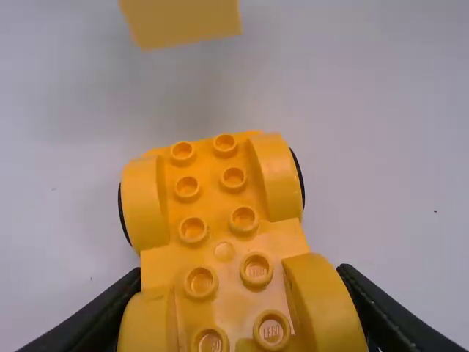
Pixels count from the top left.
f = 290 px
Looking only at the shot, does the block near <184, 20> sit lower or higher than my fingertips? higher
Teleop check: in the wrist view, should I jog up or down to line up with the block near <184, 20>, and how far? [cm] up by 7.8 centimeters
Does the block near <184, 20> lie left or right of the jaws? left
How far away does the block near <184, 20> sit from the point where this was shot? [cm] 8.3 centimeters
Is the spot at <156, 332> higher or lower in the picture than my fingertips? lower
